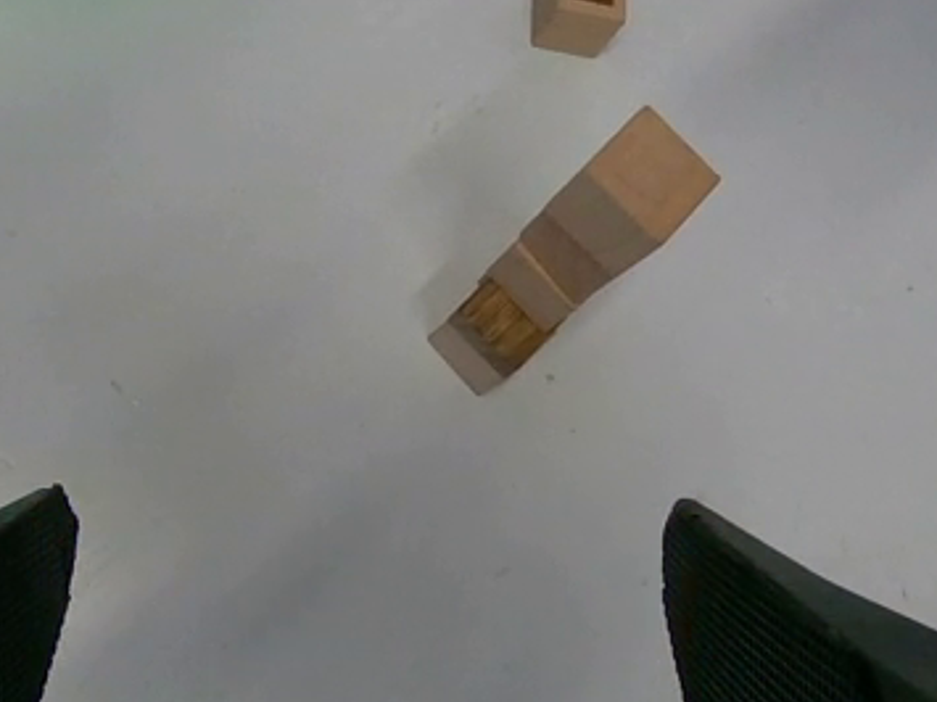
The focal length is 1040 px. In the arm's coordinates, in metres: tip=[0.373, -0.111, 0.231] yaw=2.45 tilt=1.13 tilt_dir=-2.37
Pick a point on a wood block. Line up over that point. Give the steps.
Wood block: at (645, 180)
Where the gripper would land: (236, 588)
Offset right in the image ≈ 0.092 m
Offset up in the image ≈ 0.104 m
Image right, in the arm's axes = (cos(yaw), sin(yaw)) = (cos(2.45), sin(2.45)) = (-0.770, 0.638)
Image up, in the arm's axes = (-sin(yaw), cos(yaw)) = (-0.638, -0.770)
Move = offset right × image right + offset up × image up = 0.092 × (-0.770, 0.638) + 0.104 × (-0.638, -0.770) = (-0.137, -0.021) m
Target = tip + move = (0.373, -0.111) + (-0.137, -0.021) = (0.236, -0.132) m
Length of the move = √((-0.137)² + (-0.021)²) = 0.139 m
Lined up before moving (within 0.02 m)? 0.139 ≥ 0.02, so no
